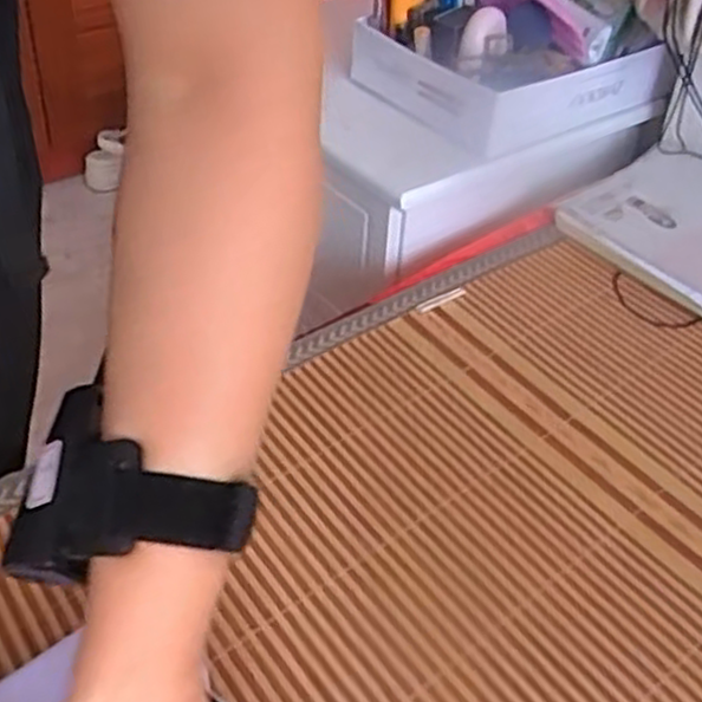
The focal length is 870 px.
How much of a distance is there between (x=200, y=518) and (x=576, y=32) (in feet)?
2.358

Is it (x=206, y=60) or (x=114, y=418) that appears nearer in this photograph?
(x=206, y=60)

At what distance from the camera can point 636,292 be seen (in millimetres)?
765

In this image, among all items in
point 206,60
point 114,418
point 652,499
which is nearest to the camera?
point 206,60

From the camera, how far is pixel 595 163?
95.9cm

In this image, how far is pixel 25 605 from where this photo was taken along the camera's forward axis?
1.682 feet

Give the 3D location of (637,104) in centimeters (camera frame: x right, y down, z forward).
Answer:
(32.4, -27.9, 95.3)

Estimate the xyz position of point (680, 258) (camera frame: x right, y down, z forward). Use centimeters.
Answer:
(36.2, -10.3, 94.1)

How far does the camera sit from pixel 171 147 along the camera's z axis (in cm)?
27.6

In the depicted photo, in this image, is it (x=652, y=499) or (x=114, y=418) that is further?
(x=652, y=499)

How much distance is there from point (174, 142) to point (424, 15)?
0.643 m

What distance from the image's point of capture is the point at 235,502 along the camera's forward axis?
282 millimetres

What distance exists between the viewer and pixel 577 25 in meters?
0.840

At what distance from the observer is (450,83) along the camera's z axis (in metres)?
0.805

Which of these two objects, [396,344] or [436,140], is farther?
[436,140]

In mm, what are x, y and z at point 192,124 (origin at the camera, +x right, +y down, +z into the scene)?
(-51, -72, 273)

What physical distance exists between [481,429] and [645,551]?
14.2 cm

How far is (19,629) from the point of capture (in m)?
0.502

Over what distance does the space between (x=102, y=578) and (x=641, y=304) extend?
60.0 centimetres

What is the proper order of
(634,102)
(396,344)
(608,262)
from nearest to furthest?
1. (396,344)
2. (608,262)
3. (634,102)

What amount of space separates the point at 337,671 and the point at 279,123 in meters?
0.413

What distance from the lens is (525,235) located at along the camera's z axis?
0.867m

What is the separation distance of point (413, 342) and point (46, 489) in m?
0.404
